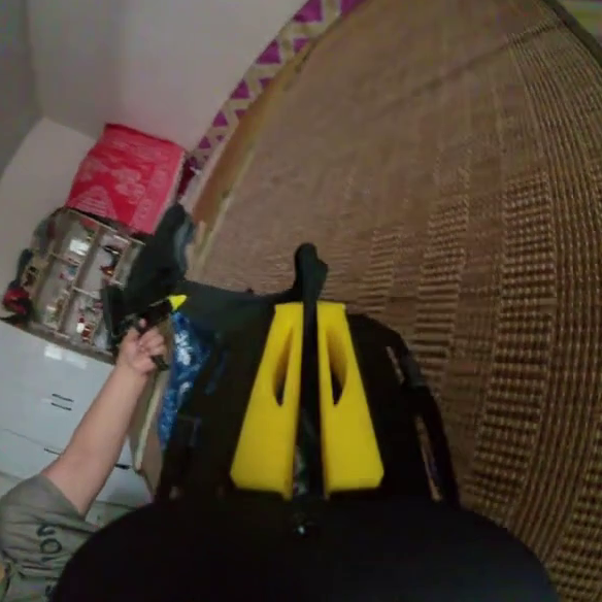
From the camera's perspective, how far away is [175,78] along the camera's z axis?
5.479 ft

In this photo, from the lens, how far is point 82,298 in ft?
8.237

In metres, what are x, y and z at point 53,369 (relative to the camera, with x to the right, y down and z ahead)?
(-2.153, 0.577, 1.957)

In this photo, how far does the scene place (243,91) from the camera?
1.676 m

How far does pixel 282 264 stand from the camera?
0.436 meters

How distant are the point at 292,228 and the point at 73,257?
306.5 centimetres

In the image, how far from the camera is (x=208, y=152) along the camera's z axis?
2.444 m

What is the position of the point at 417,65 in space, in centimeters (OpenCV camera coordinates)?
(17.7, -36.6, 34.4)

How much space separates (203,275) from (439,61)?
29.00 inches

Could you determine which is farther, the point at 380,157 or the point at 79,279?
the point at 79,279

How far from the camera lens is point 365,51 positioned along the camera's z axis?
541 millimetres

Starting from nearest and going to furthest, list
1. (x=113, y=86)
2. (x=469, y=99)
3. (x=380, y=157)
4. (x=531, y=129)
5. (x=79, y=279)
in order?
(x=531, y=129)
(x=469, y=99)
(x=380, y=157)
(x=113, y=86)
(x=79, y=279)

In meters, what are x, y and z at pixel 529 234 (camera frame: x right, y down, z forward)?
(0.161, -0.048, 0.165)

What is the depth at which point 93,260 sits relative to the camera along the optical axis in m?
2.553

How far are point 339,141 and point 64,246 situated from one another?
3.150 meters

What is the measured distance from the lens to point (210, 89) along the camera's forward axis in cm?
174.3

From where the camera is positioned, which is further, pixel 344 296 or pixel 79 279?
pixel 79 279

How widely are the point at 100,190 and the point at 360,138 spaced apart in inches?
112.70

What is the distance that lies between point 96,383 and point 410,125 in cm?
282.3

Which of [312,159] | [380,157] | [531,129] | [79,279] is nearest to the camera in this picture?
[531,129]

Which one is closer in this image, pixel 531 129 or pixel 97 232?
pixel 531 129

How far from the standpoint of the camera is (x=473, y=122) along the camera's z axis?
23.1 centimetres

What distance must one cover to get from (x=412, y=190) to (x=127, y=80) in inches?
103.52
